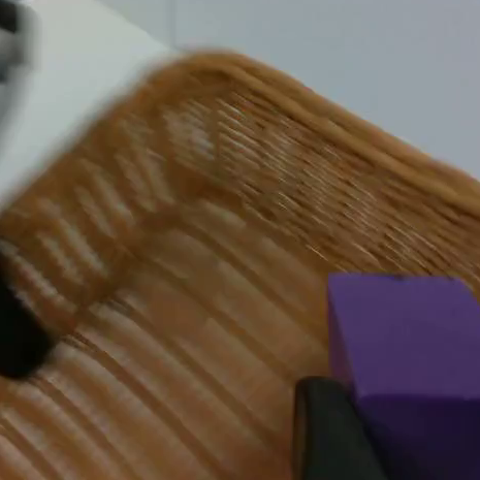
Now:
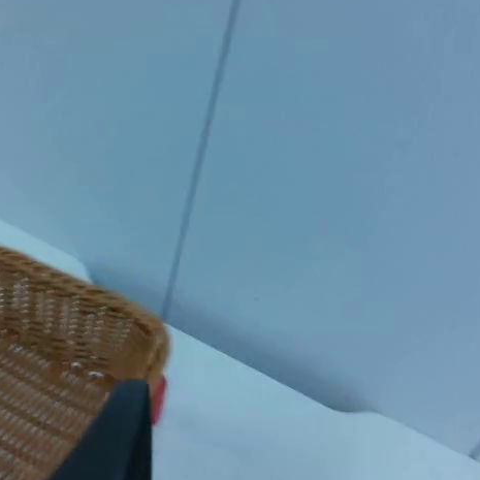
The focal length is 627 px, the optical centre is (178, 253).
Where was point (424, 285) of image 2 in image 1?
out of view
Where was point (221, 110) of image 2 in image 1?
out of view
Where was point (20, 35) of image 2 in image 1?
out of view
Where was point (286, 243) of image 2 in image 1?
out of view
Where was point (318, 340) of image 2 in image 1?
out of view
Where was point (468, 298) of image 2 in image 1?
out of view
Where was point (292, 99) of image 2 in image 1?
out of view
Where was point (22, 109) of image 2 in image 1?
out of view
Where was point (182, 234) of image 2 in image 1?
out of view
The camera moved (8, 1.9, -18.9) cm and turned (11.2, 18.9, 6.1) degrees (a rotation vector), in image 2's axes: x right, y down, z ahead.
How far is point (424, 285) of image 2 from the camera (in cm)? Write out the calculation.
Same point in image 1: out of view, so can't triangulate
Depth ≈ 59.4 cm
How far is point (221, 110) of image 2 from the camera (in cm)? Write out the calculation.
Same point in image 1: out of view, so can't triangulate
Depth ≈ 59.5 cm
